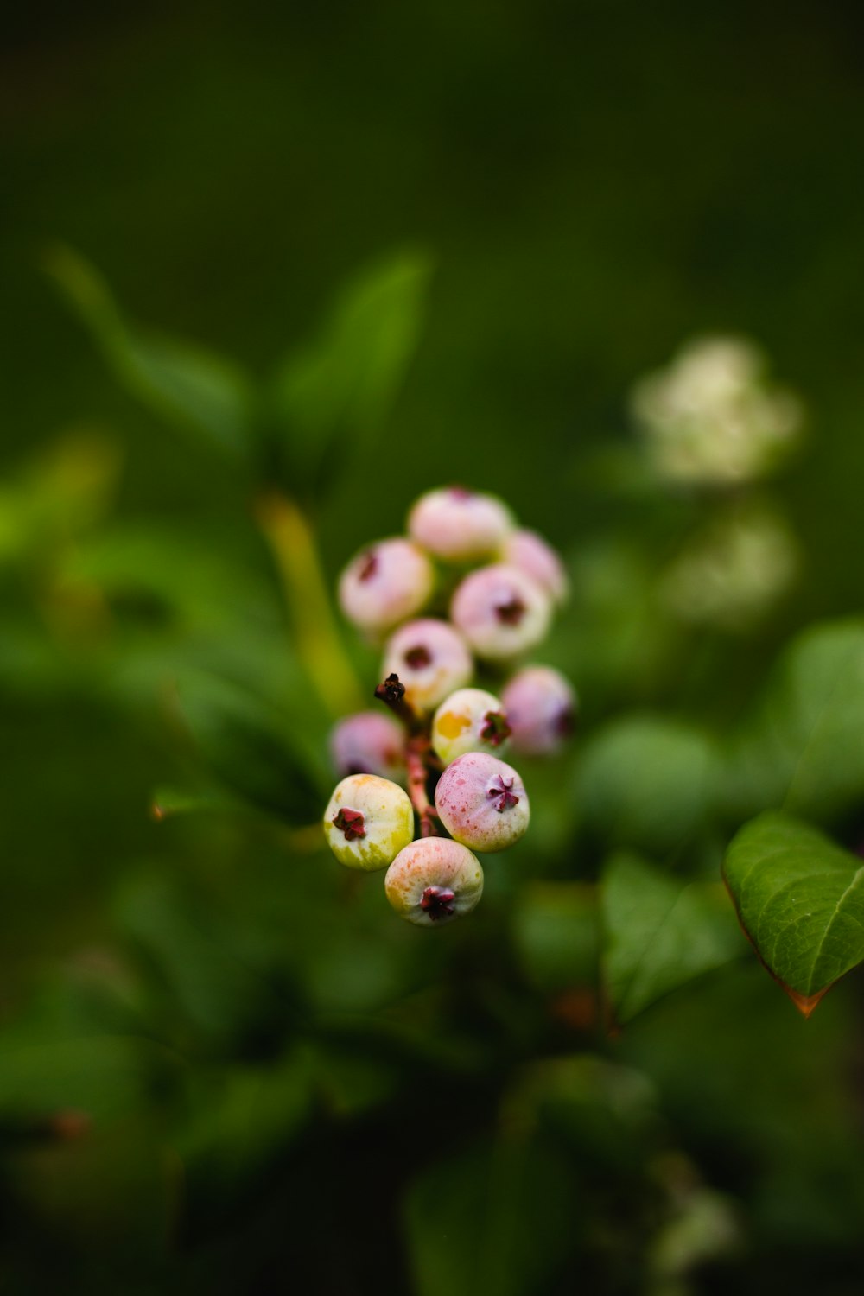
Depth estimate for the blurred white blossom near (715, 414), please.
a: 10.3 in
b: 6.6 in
a: 10.3 in
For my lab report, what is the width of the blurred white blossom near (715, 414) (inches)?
1.0 in
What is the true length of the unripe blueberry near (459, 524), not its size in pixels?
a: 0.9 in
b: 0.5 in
b: 0.5 in
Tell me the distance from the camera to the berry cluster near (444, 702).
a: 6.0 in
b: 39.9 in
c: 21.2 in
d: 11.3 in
a: 6.0 in
